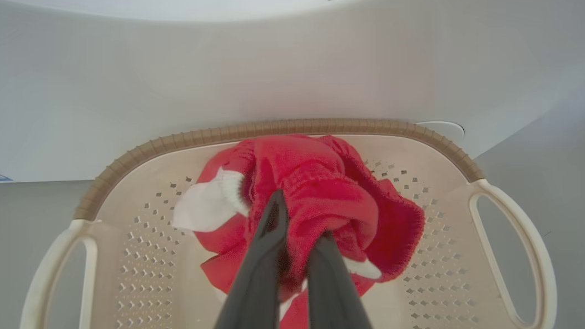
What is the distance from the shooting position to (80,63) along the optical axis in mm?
166

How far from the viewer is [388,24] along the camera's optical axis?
16.8cm

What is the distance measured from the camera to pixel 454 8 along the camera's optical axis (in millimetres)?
161

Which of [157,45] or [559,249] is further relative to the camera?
[559,249]

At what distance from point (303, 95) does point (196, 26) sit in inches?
3.88

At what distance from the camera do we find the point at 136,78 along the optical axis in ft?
0.602

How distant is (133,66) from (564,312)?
0.566 m

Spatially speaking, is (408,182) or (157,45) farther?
(408,182)

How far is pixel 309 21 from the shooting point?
0.524 ft

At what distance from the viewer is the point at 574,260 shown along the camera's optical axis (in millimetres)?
376

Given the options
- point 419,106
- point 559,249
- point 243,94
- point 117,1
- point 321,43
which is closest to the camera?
point 117,1

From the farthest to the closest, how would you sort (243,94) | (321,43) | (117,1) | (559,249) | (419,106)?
1. (559,249)
2. (419,106)
3. (243,94)
4. (321,43)
5. (117,1)

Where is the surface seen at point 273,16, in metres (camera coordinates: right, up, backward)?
(-0.010, 0.084, -0.154)

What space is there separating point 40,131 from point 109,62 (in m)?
0.122

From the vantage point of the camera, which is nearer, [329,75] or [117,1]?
[117,1]

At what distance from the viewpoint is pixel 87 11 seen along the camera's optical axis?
136 millimetres

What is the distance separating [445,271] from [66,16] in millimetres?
287

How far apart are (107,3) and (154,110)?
3.58 inches

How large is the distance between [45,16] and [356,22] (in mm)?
169

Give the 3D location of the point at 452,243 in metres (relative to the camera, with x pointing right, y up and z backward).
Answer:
(0.118, -0.058, -0.194)

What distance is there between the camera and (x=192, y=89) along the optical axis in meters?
0.201

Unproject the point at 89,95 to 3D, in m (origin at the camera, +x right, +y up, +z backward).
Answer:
(-0.147, 0.050, -0.193)

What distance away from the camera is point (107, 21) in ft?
0.468
